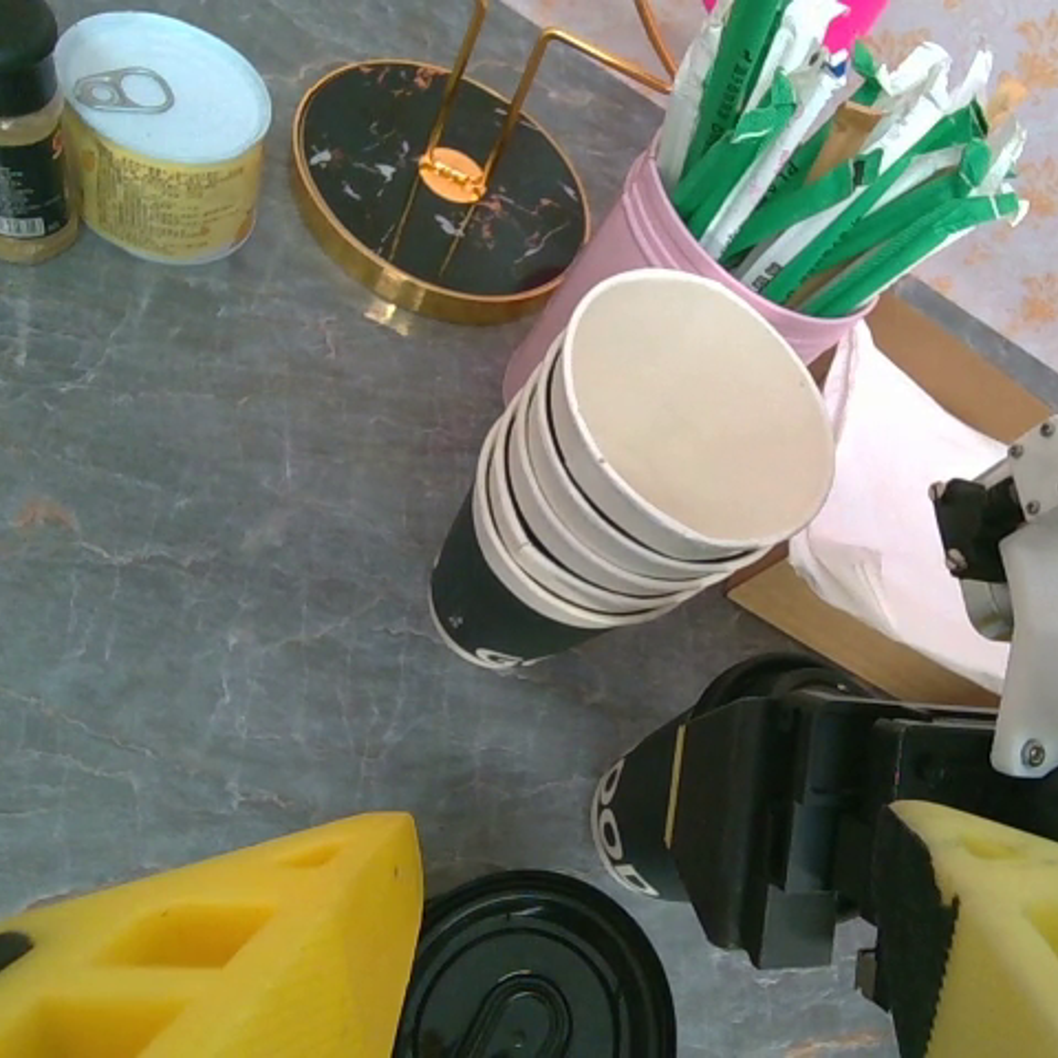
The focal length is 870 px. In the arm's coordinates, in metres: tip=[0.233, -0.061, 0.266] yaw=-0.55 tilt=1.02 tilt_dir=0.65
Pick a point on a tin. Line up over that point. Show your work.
Tin: at (159, 133)
Where the gripper would land: (273, 932)
Gap right in the image ≈ -0.099 m
Gap up in the image ≈ 0.274 m
Image right, in the arm's axes = (cos(yaw), sin(yaw)) = (cos(-0.55), sin(-0.55)) = (0.853, -0.523)
Image up, in the arm's axes = (-sin(yaw), cos(yaw)) = (0.523, 0.853)
Move = gap right × image right + gap up × image up = -0.099 × (0.853, -0.523) + 0.274 × (0.523, 0.853) = (0.059, 0.285) m
Goal = tip + move = (0.233, -0.061) + (0.059, 0.285) = (0.292, 0.224) m
Length of the move = √(0.059² + 0.285²) = 0.291 m
Already lined up (within 0.02 m)? 0.291 ≥ 0.02, so no
